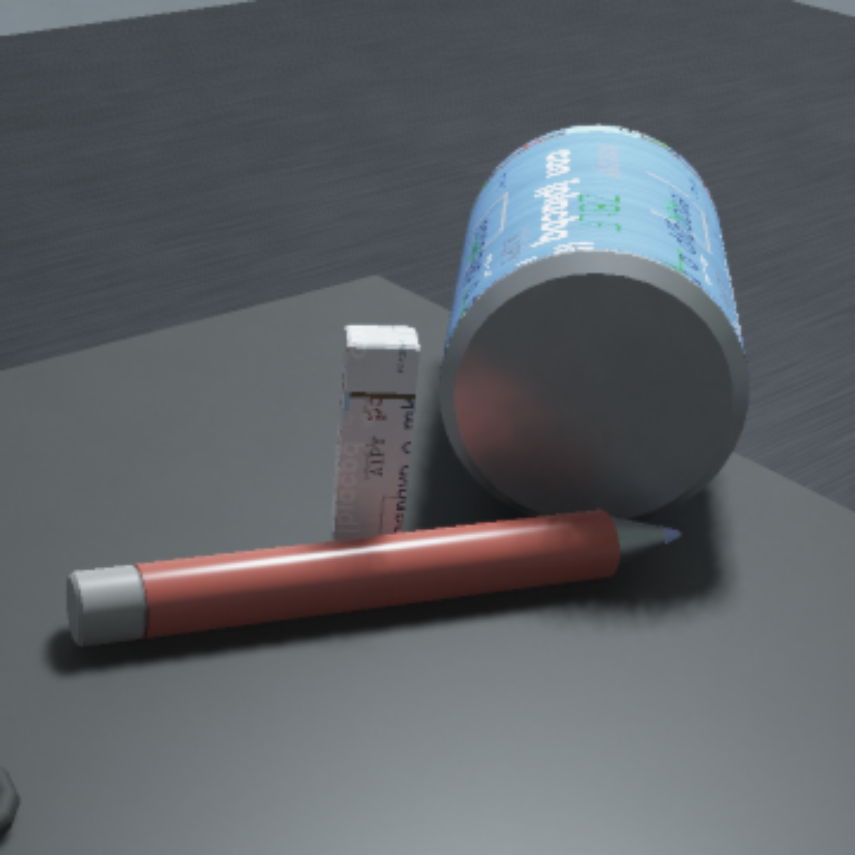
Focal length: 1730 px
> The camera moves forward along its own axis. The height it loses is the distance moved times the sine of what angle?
27 deg.
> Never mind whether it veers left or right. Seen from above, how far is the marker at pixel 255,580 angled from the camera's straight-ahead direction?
66 deg.
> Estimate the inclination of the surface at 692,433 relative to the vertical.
0 deg.
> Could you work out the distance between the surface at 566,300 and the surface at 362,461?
6.1 centimeters.
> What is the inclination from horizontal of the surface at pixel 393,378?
90 deg.
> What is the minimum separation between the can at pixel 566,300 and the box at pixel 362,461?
1.7 centimeters.
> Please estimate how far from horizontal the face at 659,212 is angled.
19 deg.
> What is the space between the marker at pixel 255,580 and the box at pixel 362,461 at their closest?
0.5 centimeters.
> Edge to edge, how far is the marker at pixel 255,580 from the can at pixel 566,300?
0.7 centimeters.
